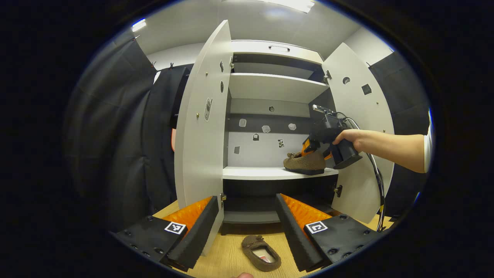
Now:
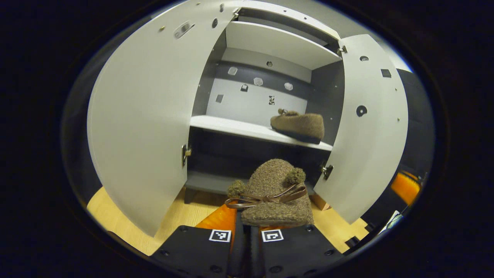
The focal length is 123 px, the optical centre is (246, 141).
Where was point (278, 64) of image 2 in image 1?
[278, 107]
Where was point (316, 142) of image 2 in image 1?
[321, 172]
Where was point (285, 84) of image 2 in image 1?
[289, 125]
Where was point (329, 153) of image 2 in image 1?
[336, 176]
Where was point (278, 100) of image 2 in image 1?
[286, 142]
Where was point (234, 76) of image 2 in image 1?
[245, 127]
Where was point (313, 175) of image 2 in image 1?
[328, 196]
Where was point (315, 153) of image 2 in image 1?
[325, 179]
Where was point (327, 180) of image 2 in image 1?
[340, 197]
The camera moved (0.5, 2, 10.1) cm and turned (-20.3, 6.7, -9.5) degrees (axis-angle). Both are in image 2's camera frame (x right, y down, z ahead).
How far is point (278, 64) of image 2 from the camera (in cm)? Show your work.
In image 1: (278, 107)
Lens distortion: too large to triangulate
Depth by eye ≈ 51.4 cm
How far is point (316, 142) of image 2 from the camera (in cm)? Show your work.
In image 1: (321, 172)
Lens distortion: too large to triangulate
Depth by eye ≈ 31.3 cm
